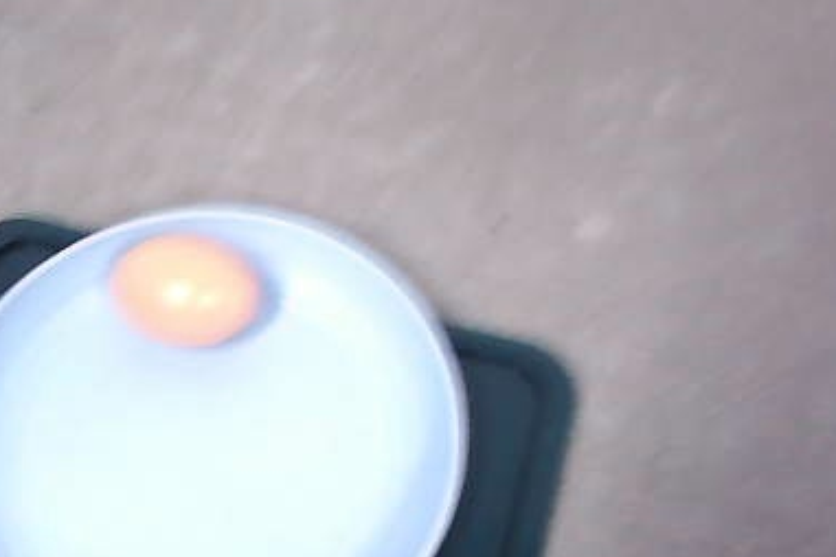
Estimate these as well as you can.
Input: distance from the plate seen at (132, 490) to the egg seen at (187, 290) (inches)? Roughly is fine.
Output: 3
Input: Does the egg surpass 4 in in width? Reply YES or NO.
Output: NO
